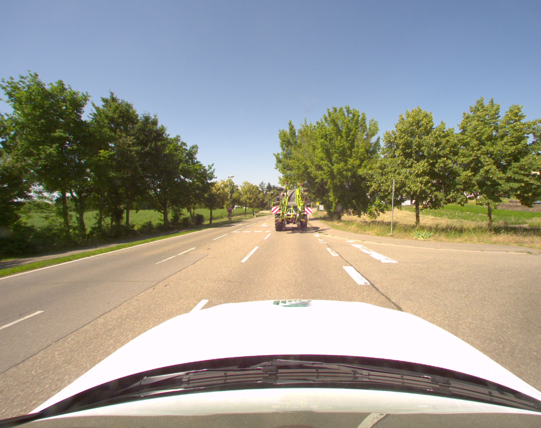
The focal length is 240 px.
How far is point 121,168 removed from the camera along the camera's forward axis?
17206 mm

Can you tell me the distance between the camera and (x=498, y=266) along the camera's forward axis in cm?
597

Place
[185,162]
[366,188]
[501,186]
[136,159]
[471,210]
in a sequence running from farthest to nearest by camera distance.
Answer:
[471,210]
[185,162]
[366,188]
[136,159]
[501,186]

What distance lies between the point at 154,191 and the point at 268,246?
2101cm

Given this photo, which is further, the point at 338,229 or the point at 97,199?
the point at 97,199

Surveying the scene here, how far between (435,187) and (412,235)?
8653mm

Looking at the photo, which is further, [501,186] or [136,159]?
[136,159]

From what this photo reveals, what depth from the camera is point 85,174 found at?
15.3 m

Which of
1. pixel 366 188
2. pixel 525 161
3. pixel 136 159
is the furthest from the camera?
pixel 366 188

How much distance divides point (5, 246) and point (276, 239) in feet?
42.6

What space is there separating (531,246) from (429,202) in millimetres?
10509

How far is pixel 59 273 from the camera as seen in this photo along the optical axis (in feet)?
21.6

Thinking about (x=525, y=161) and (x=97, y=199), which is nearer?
(x=525, y=161)

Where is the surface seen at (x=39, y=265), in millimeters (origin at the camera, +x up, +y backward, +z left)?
(-1506, -7646, 6766)

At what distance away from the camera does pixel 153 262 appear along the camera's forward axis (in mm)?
7652

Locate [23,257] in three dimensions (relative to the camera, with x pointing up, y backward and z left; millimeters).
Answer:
(-2010, -12385, 11637)

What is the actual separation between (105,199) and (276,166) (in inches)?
770

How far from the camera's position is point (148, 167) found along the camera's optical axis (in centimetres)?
1986

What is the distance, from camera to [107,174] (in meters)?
15.6

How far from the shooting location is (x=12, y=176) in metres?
12.6

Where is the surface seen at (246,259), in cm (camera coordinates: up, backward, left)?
(-137, -741, 70)

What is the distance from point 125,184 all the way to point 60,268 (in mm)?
11965

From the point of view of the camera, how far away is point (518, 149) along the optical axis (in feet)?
42.1
